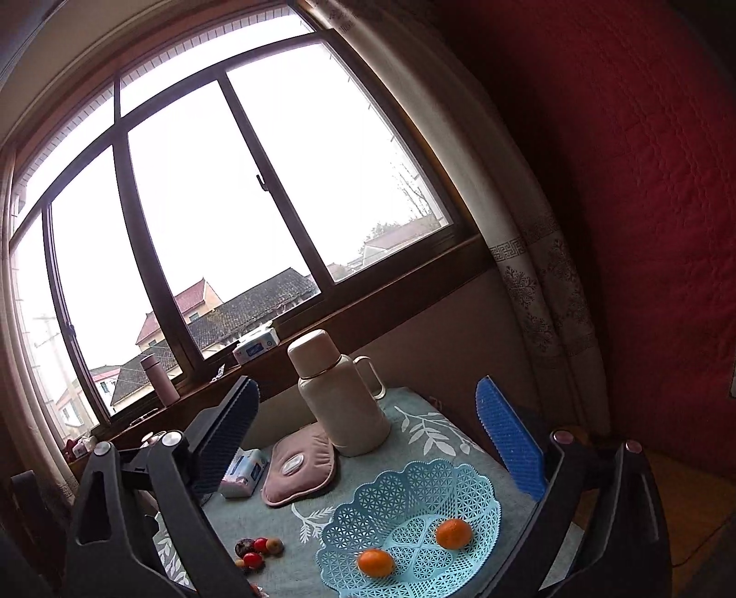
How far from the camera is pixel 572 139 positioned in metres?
0.575

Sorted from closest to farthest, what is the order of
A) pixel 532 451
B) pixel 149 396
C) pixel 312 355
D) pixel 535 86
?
pixel 532 451
pixel 312 355
pixel 535 86
pixel 149 396

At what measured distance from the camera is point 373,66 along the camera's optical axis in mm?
759

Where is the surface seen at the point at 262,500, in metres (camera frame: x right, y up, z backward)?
(-0.208, -0.404, -0.443)

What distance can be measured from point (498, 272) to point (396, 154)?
573mm

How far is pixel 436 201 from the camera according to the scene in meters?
0.976

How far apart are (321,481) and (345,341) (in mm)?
413

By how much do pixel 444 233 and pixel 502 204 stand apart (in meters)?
0.270

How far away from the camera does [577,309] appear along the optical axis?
713 millimetres

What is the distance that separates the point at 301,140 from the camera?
0.892 meters

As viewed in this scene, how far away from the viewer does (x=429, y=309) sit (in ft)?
2.734

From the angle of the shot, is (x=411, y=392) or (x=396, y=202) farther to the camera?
(x=396, y=202)

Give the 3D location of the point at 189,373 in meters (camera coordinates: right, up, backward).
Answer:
(-0.602, -0.246, -0.813)

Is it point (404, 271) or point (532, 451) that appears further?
point (404, 271)

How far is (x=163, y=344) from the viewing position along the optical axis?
0.813 m

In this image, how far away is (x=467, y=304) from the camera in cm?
86.1

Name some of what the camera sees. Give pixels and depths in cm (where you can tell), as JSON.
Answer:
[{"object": "pale blue lattice basket", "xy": [479, 488], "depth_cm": 25.4}, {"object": "window", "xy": [221, 202]}]

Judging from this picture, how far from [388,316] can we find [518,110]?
2.754ft
